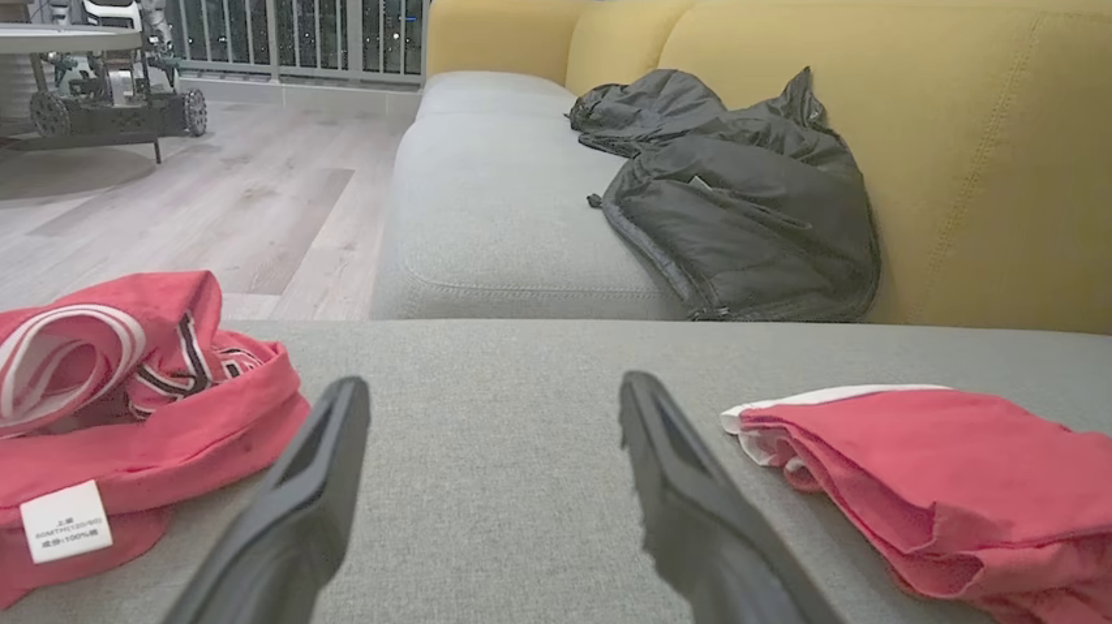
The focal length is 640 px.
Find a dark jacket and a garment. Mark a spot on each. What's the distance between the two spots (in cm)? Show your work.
Dark jacket: pixel (735, 192), depth ≈ 72.1 cm
Garment: pixel (93, 387), depth ≈ 27.7 cm
Gap across the image ≈ 47.9 cm
Depth gap = 72.1 − 27.7 = 44.4 cm
Total distance = √(gap across the image² + depth gap²) = √(47.9² + 44.4²) = 65.3 cm
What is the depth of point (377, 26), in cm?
362.3
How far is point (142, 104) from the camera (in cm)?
253.3
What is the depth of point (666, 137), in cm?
111.1
